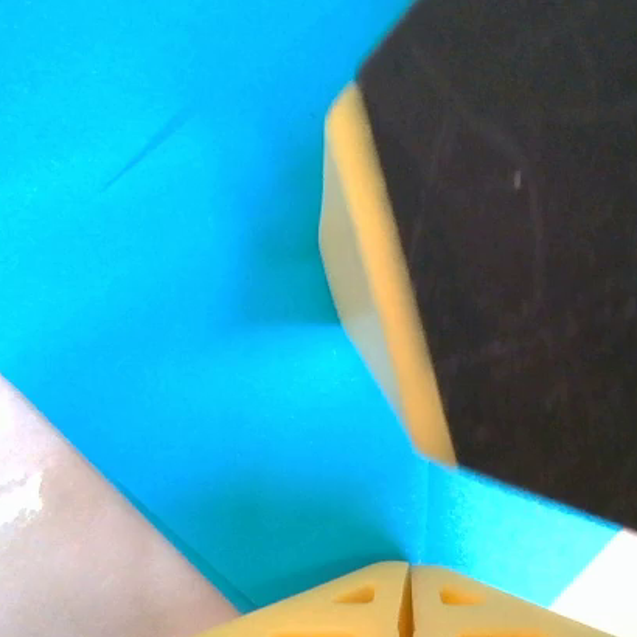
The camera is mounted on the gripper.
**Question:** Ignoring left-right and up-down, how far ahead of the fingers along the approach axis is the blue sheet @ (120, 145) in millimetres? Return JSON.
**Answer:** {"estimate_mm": 15}

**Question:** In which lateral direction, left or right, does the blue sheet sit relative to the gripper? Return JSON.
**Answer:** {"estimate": "left"}

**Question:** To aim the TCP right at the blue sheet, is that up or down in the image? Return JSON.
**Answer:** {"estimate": "up"}

